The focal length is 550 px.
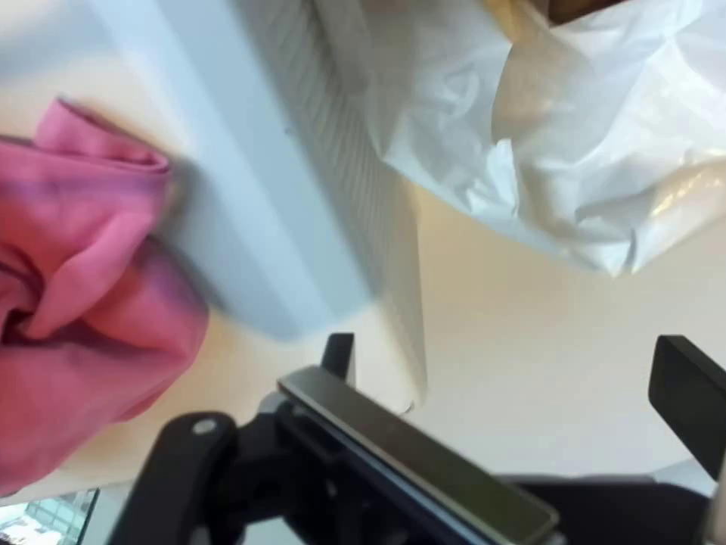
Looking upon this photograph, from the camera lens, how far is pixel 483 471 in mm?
83

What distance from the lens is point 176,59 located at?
0.533 feet

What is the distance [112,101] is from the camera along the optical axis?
0.575 ft

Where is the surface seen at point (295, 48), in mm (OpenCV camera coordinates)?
(-22, -74, 185)

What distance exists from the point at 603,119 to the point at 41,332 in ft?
0.74

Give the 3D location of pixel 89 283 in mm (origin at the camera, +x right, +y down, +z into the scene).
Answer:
(-96, 4, 204)

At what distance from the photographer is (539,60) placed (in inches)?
9.28

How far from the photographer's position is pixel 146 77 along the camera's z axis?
169 millimetres

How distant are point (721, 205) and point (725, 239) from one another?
22.9cm

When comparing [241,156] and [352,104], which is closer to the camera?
[241,156]

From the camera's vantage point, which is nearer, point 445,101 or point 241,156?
point 241,156

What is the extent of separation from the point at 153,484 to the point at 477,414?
0.45 m

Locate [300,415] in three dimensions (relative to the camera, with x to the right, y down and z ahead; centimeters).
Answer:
(-1.2, 2.8, 10.9)

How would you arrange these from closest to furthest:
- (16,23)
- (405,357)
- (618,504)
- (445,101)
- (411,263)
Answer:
(618,504) < (16,23) < (445,101) < (405,357) < (411,263)

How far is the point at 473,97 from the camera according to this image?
0.700ft

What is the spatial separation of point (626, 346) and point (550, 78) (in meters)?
0.31

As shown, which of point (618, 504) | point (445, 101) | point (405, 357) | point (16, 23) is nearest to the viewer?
point (618, 504)

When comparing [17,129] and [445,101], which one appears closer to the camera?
[17,129]

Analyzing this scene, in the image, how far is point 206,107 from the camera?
17.3 centimetres

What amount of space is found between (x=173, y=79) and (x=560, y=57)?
0.527 ft

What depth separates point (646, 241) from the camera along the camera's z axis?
0.22 meters

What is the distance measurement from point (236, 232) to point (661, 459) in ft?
1.89

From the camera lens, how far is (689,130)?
19.0cm
